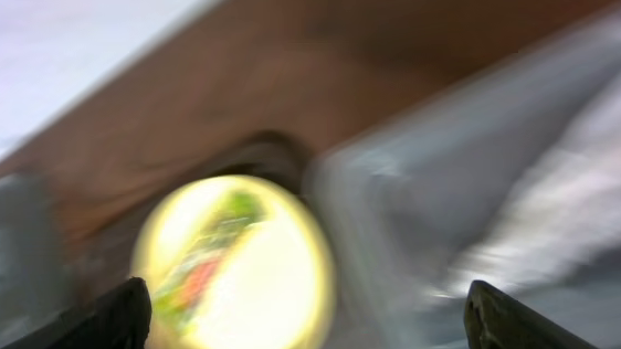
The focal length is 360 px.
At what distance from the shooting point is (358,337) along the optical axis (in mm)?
286

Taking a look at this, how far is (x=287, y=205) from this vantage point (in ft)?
1.011

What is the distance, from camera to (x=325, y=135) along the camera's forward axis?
1.011 ft

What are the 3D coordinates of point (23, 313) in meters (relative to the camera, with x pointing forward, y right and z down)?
(0.347, -0.287, 0.139)

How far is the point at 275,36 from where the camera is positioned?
331 millimetres

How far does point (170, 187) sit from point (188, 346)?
15.3 cm

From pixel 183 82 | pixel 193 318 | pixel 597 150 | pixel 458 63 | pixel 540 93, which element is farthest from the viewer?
pixel 183 82

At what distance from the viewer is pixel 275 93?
327mm

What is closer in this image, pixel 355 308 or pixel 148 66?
pixel 355 308

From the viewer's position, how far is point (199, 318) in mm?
332

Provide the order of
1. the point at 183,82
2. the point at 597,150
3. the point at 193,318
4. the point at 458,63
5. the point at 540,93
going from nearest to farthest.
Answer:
1. the point at 597,150
2. the point at 540,93
3. the point at 458,63
4. the point at 193,318
5. the point at 183,82

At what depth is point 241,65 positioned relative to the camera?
1.116 feet

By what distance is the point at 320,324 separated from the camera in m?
0.292

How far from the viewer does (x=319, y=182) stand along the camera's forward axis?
30.5cm

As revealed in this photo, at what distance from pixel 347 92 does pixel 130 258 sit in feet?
0.902

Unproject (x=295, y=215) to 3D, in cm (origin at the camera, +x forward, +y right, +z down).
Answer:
(30.6, -1.3, 3.5)

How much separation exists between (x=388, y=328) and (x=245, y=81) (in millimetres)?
248

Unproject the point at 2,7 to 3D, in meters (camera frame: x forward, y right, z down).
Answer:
(0.275, -0.241, -0.131)

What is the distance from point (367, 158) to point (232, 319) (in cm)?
18.8

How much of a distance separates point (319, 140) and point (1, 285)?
0.343 m

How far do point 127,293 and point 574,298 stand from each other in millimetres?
274

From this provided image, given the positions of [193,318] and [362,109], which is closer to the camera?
[362,109]

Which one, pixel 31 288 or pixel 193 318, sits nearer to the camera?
pixel 193 318
